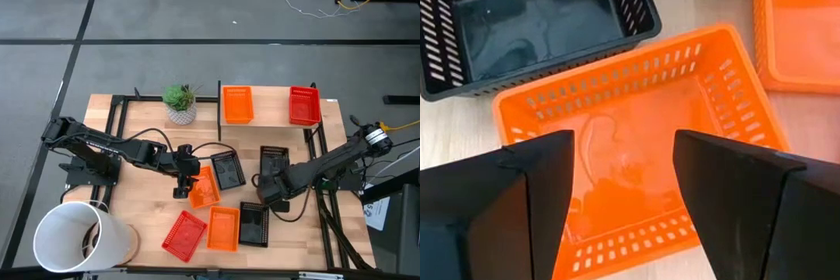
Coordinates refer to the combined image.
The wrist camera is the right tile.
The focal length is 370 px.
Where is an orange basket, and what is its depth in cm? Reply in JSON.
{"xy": [634, 140], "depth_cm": 27.3}
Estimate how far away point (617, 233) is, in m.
0.249
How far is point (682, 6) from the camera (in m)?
0.298
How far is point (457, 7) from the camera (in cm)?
31.2
